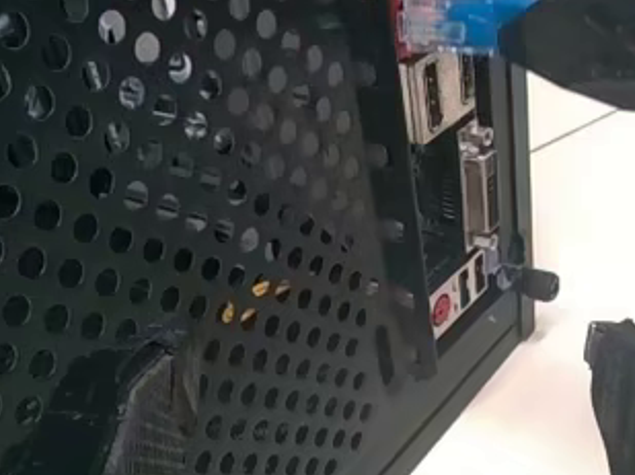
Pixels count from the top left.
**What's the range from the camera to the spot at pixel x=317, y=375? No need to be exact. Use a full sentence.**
Seen from the camera, the spot at pixel x=317, y=375 lies at a depth of 18 cm.

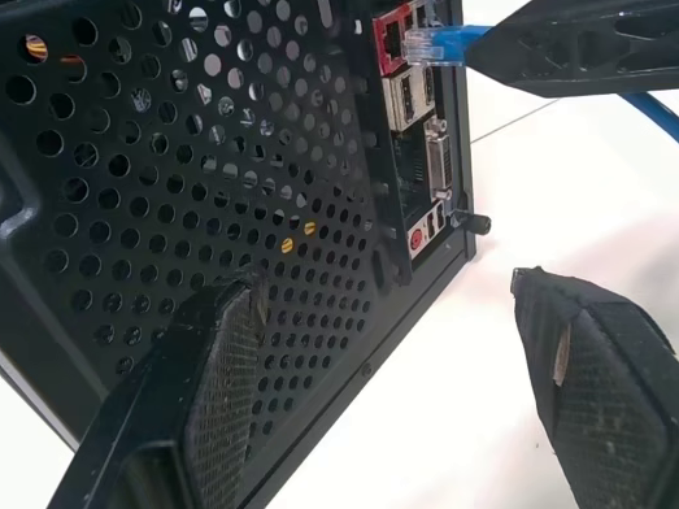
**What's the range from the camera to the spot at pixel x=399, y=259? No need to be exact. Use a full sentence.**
Seen from the camera, the spot at pixel x=399, y=259 lies at a depth of 20 cm.

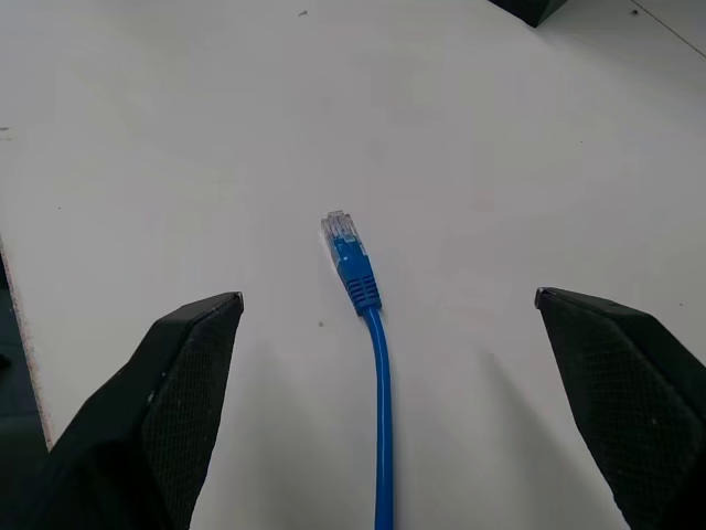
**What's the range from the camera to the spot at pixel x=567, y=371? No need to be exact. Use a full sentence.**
Seen from the camera, the spot at pixel x=567, y=371 lies at a depth of 9 cm.

